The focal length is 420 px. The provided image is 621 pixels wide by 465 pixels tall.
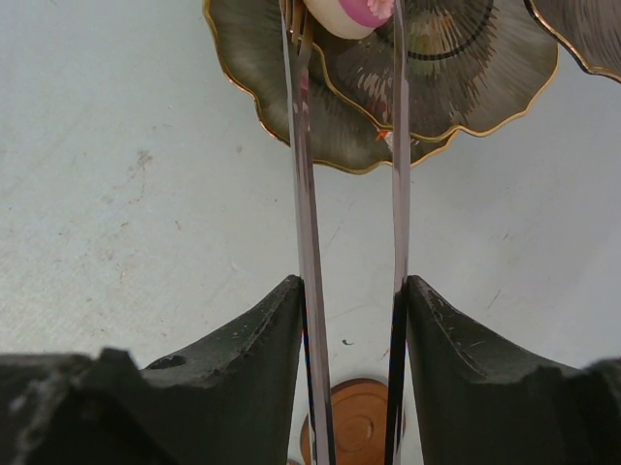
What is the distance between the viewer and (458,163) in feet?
1.346

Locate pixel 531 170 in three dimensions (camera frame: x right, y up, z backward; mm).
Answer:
(245, 68, -440)

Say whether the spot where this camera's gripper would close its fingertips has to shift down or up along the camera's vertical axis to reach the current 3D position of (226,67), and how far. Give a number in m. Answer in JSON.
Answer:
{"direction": "up", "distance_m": 0.134}

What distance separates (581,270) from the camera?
1.594 ft

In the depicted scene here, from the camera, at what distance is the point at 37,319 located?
1.058 ft

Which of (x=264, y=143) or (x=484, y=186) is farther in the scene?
(x=484, y=186)

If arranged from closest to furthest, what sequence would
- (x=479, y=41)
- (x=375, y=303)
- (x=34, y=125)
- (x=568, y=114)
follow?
(x=479, y=41)
(x=34, y=125)
(x=375, y=303)
(x=568, y=114)

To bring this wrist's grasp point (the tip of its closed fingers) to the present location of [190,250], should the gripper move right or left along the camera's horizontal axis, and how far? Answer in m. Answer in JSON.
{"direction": "left", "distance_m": 0.110}

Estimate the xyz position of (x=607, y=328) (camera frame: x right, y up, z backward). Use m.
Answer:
(0.397, -0.129, -0.516)

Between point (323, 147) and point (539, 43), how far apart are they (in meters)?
0.169

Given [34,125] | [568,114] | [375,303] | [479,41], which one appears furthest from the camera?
[568,114]

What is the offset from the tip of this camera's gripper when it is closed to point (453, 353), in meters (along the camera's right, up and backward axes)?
(0.012, -0.005, 0.072)

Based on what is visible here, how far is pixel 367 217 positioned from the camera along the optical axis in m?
0.389

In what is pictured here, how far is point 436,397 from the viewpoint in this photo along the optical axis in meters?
0.088

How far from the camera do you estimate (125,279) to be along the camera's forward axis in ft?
1.102

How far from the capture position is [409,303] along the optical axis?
12.6 cm

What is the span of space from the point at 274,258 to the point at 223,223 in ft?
0.171

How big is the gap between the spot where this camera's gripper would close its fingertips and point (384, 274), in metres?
0.262

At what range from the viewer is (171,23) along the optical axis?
1.050 feet

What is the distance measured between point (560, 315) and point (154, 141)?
48.4 cm

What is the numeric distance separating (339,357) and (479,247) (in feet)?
0.620

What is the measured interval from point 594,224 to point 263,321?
1.723 feet

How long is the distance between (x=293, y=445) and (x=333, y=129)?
0.964 ft

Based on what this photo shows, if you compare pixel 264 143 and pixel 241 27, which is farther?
pixel 264 143

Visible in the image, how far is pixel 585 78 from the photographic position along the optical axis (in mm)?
446

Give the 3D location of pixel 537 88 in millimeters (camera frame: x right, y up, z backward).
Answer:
(146, 93, -255)

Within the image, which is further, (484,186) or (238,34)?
(484,186)
